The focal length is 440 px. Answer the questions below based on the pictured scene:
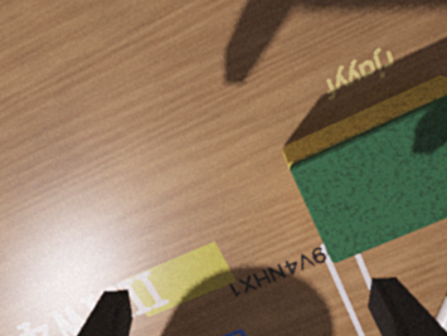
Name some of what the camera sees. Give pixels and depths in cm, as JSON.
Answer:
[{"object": "sponge", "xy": [397, 166], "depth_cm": 19.5}]

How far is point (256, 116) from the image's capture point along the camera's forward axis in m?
0.22

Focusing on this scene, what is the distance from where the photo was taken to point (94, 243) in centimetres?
24.4

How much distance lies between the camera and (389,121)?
191 millimetres

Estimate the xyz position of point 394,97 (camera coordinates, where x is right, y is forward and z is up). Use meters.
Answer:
(0.083, 0.214, 0.034)

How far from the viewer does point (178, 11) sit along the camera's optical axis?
0.668ft

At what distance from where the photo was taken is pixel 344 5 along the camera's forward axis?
20.3cm

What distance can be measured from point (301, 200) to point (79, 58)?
132 mm

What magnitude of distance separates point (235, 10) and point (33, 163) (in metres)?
0.13

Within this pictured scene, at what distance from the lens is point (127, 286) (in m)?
0.25

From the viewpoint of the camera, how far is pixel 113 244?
0.24 m

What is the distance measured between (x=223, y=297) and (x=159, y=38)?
0.488ft

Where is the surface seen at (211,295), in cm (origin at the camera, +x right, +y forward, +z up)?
(-0.7, 25.7, -7.5)

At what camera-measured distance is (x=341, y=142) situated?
194 mm
